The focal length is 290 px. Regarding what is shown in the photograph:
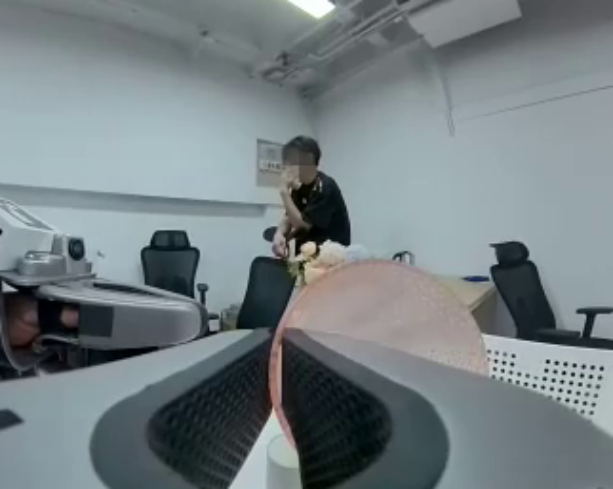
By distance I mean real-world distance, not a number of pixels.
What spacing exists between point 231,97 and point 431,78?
216.6cm

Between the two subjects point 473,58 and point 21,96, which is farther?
point 473,58

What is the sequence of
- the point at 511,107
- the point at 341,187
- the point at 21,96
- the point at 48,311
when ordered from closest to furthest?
the point at 48,311 → the point at 21,96 → the point at 511,107 → the point at 341,187

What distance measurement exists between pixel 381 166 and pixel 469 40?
5.189ft

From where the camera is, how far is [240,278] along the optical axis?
3135 millimetres

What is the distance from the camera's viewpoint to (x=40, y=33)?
4.731ft

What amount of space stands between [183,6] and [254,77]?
121.0cm

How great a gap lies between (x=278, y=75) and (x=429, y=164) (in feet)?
6.606

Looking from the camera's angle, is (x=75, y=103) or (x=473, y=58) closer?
(x=75, y=103)

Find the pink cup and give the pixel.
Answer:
(400,307)

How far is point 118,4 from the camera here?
1.510 metres

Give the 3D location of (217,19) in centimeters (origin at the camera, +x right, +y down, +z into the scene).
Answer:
(-84.4, -215.9, 216.3)

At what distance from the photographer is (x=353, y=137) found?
3.249 m

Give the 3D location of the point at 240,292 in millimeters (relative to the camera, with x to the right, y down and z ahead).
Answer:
(-714, 536, 3147)

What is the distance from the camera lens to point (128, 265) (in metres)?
2.316

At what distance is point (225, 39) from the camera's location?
2236 mm

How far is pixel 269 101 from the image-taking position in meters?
3.182

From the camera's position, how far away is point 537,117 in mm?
1908
